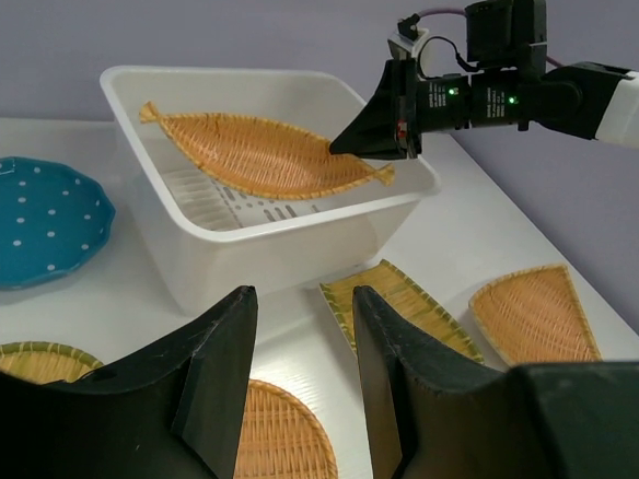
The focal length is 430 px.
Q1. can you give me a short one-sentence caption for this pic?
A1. a robot arm holds an orange candy-shaped piece over a bin, with colourful pieces scattered around it.

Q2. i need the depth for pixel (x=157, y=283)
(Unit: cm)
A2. 49

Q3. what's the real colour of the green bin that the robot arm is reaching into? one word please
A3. white

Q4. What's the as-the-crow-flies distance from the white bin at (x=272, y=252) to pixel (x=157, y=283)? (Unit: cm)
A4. 16

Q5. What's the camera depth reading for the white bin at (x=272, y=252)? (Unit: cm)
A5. 42

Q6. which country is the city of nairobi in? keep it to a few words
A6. it's in kenya

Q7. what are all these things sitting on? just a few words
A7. a white tabletop

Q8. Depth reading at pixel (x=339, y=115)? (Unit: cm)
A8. 65

